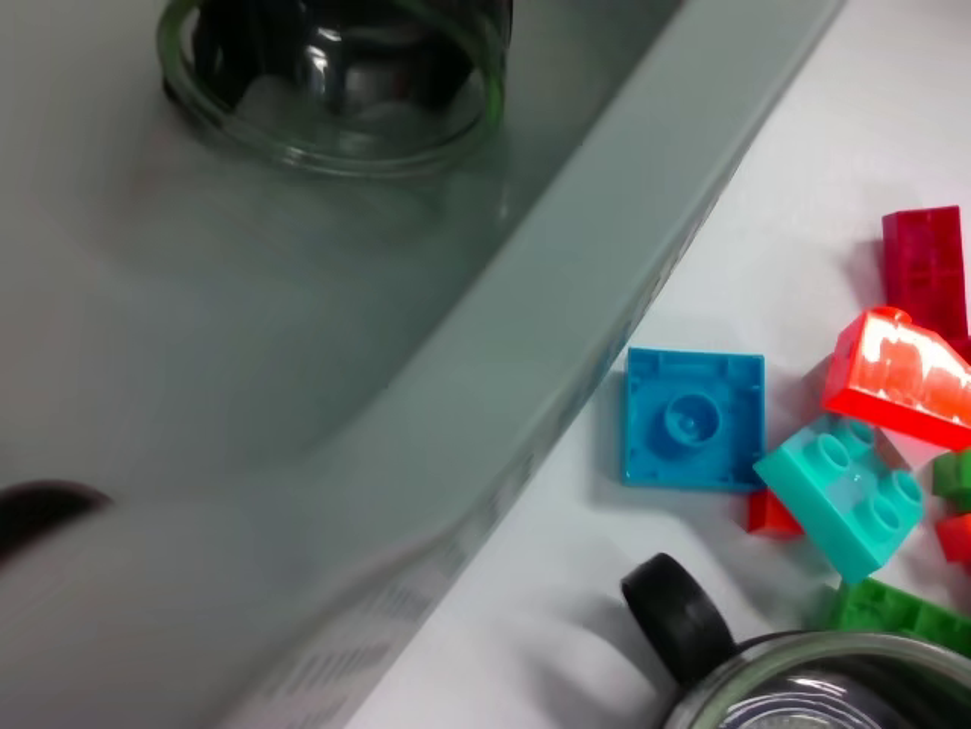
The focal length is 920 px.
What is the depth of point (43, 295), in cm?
23.3
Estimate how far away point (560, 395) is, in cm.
6.6
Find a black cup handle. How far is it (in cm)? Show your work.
Pixel: (678, 618)
Edges: (648, 637), (708, 597)
Span in the image = √((708 - 648)² + (637 - 597)²) = 72 px
True span ≈ 1.4 cm
Depth = focal length · true span / span in the image = 920 · 1.4 / 72 = 17.9 cm
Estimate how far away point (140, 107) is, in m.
0.247
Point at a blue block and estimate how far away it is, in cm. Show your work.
Pixel: (695, 403)
Edges: (626, 416), (763, 424)
Span in the image = √((763 - 626)² + (424 - 416)²) = 137 px
True span ≈ 3.1 cm
Depth = focal length · true span / span in the image = 920 · 3.1 / 137 = 20.8 cm
